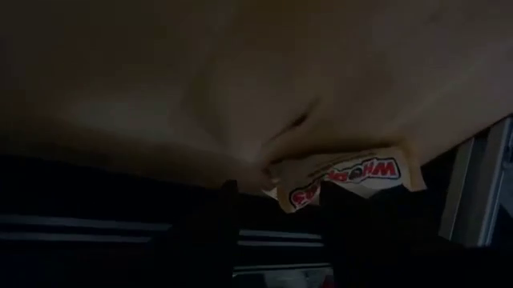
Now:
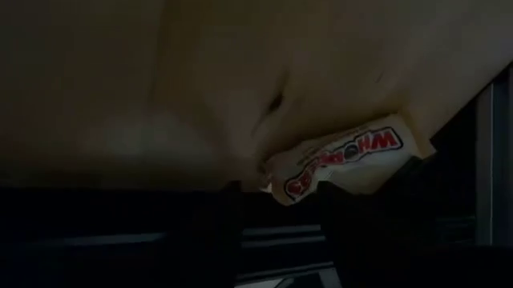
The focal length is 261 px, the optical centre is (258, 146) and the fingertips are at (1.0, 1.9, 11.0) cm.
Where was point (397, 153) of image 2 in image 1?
[393, 182]
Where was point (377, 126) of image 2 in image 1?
[383, 155]
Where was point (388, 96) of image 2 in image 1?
[396, 130]
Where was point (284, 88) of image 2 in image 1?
[311, 110]
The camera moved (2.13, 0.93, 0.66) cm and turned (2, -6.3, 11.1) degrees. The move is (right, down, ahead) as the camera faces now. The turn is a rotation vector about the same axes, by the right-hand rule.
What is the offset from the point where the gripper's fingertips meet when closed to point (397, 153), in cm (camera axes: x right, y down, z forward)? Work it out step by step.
Match in image 1: (393, 182)
Lens distortion: small
Corrected for the turn = (393, 182) rotated by (-2, 6.3, -11.1) degrees = (438, 162)
Disparity in x = 438 - 397 = 41 px
Pixels from centre = 438 - 258 = 180 px
Depth = (focal length * move right - pixels from centre * move ahead) / disparity = (261 * 2.13 - 180 * 0.66) / 41 = (555.93 - 118.8) / 41 = 437.13 / 41 = 10.7 cm
Right of the camera = (x - centre x) * depth / focal length = (397 - 258) * 10.7 / 261 = 5.7 cm
Down from the camera = (y - centre y) * depth / focal length = (153 - 146) * 10.7 / 261 = 0.3 cm
From the fingertips = (right, down, depth) - fingertips = (5.7, 0.3, 10.7) - (1.0, 1.9, 11.0) = (4.7, -1.6, -0.3) cm
Would the fingertips close on that exact spot? maybe
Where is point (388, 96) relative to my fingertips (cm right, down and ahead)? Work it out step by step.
Match in image 1: (396, 130)
Lens distortion: small
Corrected for the turn = (396, 130) rotated by (-2, 6.3, -11.1) degrees = (429, 108)
Disparity in x = 429 - 388 = 41 px
Pixels from centre = 429 - 258 = 171 px
Depth = (focal length * move right - pixels from centre * move ahead) / disparity = (261 * 2.13 - 171 * 0.66) / 41 = (555.93 - 112.86) / 41 = 443.07 / 41 = 10.8 cm
Right of the camera = (x - centre x) * depth / focal length = (388 - 258) * 10.8 / 261 = 5.4 cm
Down from the camera = (y - centre y) * depth / focal length = (96 - 146) * 10.8 / 261 = -2.1 cm
From the fingertips = (right, down, depth) - fingertips = (5.4, -2.1, 10.8) - (1.0, 1.9, 11.0) = (4.4, -4.0, -0.2) cm
Would the fingertips close on that exact spot? no
